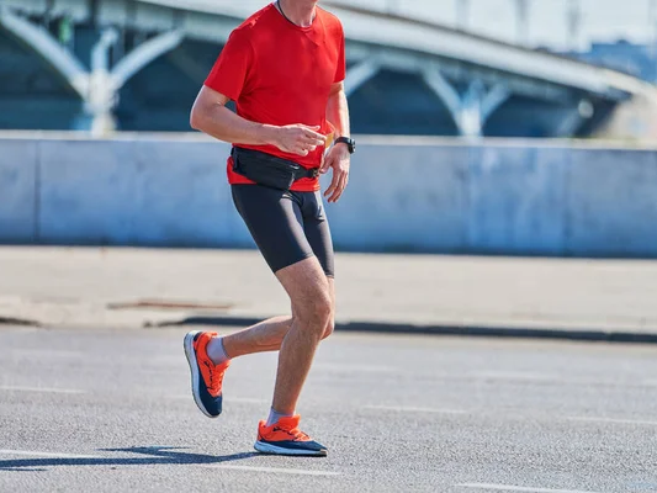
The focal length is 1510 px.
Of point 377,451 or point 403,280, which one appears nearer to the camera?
point 377,451

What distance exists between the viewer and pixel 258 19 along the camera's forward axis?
17.4 ft

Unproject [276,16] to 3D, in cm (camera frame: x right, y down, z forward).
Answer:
(-18, -82, 534)

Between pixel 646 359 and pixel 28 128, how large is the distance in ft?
160

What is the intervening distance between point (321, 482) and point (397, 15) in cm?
5769

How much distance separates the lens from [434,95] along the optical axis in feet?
232

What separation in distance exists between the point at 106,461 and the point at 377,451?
106 centimetres

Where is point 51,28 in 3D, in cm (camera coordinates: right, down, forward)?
(-868, -681, 4720)

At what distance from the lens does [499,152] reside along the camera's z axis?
1748 centimetres

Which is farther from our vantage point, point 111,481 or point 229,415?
point 229,415

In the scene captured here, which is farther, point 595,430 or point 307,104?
point 595,430

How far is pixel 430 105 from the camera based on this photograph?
7417 cm

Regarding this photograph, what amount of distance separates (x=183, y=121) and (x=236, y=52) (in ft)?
205

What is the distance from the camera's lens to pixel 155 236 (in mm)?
17916

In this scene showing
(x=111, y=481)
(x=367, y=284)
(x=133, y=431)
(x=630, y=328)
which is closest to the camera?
(x=111, y=481)

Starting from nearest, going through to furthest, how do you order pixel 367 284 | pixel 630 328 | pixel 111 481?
1. pixel 111 481
2. pixel 630 328
3. pixel 367 284

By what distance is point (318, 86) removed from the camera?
5.46m

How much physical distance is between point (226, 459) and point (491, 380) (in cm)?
314

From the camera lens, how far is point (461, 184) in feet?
57.6

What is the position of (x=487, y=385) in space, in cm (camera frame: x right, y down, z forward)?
(87, 76, 821)

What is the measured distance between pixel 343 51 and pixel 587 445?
1.90 m

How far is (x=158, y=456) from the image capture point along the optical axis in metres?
5.62

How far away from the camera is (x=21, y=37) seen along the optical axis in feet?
144
